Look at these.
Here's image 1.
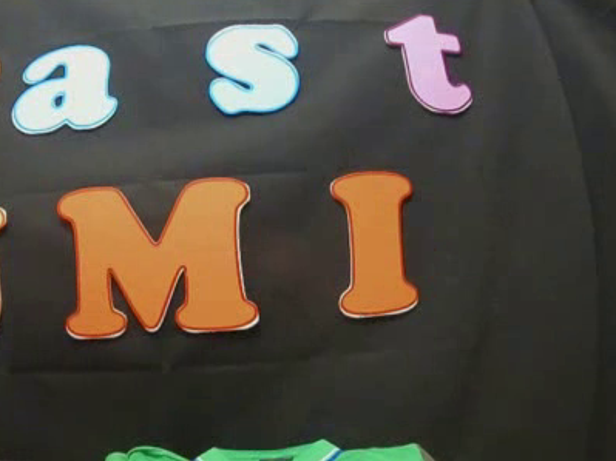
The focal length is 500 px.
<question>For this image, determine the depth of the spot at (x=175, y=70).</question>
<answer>About 1030 mm.</answer>
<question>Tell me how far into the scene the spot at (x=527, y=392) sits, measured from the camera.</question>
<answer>It's about 1028 mm away.</answer>
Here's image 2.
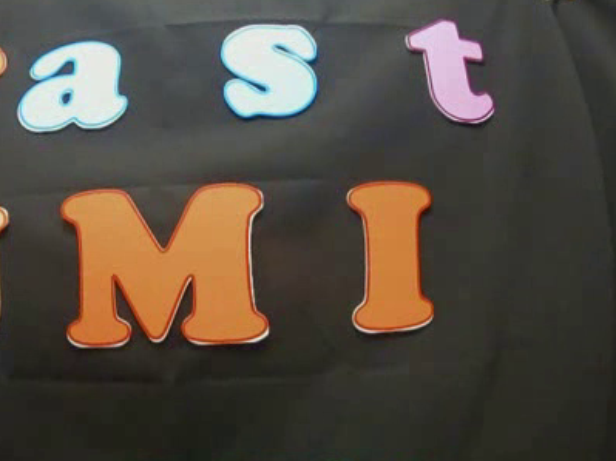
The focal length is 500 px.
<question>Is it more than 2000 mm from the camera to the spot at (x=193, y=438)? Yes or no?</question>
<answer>no</answer>
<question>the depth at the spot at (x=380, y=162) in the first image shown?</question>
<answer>It's roughly 1055 mm from the lens.</answer>
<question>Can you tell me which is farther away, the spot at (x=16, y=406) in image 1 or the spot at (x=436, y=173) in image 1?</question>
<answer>The spot at (x=436, y=173) in image 1 is the farther one.</answer>
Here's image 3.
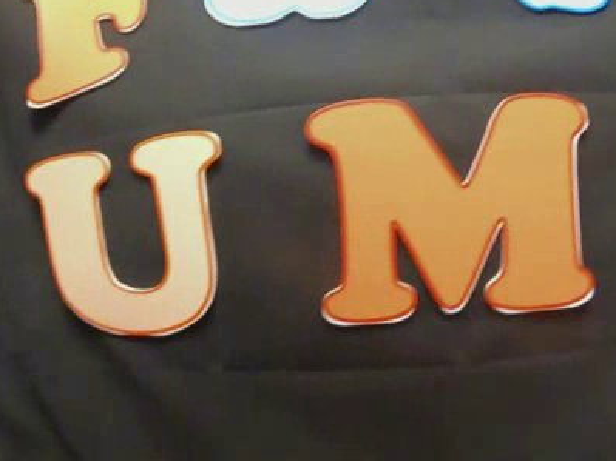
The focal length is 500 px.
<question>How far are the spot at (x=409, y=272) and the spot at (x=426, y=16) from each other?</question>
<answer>About 421 mm, straight-line.</answer>
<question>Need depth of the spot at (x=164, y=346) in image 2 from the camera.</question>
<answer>Looks like 884 mm.</answer>
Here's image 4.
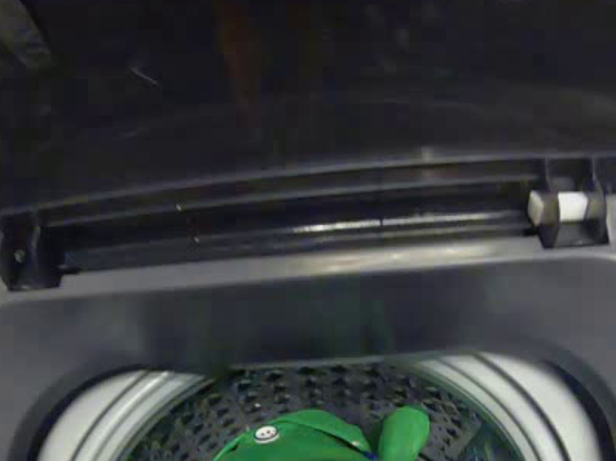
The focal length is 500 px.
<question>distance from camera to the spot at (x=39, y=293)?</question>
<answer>182 mm or so.</answer>
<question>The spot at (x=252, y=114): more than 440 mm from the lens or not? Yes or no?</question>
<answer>no</answer>
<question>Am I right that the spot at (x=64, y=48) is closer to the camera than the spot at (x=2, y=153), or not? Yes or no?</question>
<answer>yes</answer>
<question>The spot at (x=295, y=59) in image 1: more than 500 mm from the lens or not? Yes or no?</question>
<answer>yes</answer>
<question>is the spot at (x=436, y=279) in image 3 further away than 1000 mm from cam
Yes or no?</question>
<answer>no</answer>
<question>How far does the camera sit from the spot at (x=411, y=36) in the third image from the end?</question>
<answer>Around 1092 mm.</answer>
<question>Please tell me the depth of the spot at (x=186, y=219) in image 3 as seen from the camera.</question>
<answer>That's 679 mm.</answer>
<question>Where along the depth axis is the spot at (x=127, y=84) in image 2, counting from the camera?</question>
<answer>Looks like 969 mm.</answer>
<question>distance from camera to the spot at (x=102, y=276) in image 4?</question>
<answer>Depth: 186 mm.</answer>
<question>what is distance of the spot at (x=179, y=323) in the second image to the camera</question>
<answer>That's 899 mm.</answer>
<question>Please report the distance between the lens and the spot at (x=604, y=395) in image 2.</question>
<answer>I'd estimate 1010 mm.</answer>
